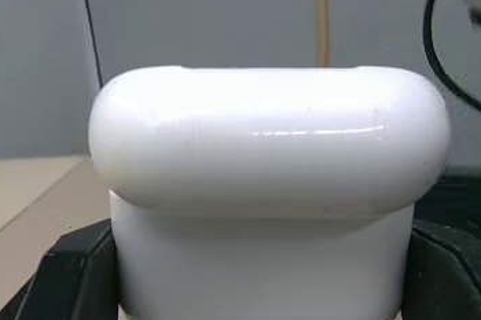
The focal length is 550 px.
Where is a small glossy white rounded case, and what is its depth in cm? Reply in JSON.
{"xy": [265, 186], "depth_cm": 7.2}
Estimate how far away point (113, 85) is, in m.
0.076
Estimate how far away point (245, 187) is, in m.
0.072
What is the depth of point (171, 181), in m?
0.073
